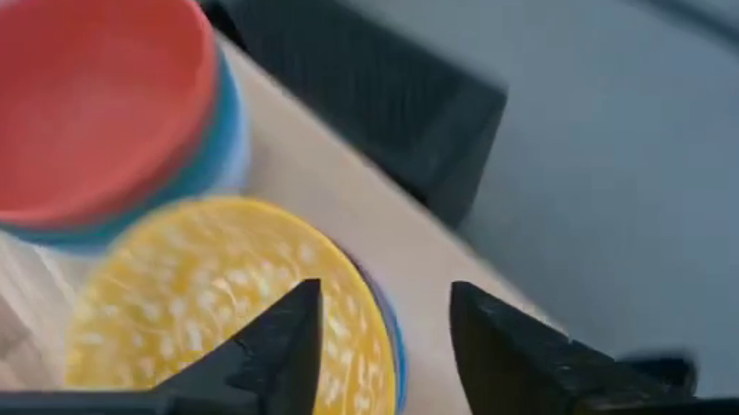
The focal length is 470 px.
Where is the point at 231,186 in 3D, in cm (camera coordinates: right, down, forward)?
(-7.7, -1.1, 25.5)

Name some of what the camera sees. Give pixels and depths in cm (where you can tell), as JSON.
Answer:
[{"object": "red bowl", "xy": [62, 90], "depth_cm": 25.4}, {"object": "yellow speckled bowl", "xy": [225, 318]}]

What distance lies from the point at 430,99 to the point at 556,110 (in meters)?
0.721

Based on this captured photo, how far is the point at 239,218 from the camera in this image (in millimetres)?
172

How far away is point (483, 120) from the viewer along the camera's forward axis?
79.4 cm

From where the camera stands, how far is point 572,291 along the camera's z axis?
1193 mm

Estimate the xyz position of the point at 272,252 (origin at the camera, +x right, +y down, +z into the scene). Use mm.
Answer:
(-37, 17, 172)

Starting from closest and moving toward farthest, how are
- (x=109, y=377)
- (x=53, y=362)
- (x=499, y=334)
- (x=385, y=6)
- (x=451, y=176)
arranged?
(x=499, y=334)
(x=109, y=377)
(x=53, y=362)
(x=451, y=176)
(x=385, y=6)

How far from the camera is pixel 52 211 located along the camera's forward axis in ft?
0.637

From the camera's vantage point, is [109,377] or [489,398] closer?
[489,398]

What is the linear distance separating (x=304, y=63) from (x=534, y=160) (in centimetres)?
75.5

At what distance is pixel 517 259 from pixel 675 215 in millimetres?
426

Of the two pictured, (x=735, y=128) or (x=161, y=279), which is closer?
(x=161, y=279)

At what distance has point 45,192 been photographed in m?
0.223

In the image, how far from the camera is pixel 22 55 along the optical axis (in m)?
0.242

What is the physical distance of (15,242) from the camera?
0.478 m

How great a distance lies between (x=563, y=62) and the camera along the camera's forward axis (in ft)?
4.727

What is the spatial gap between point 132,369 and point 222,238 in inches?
2.33
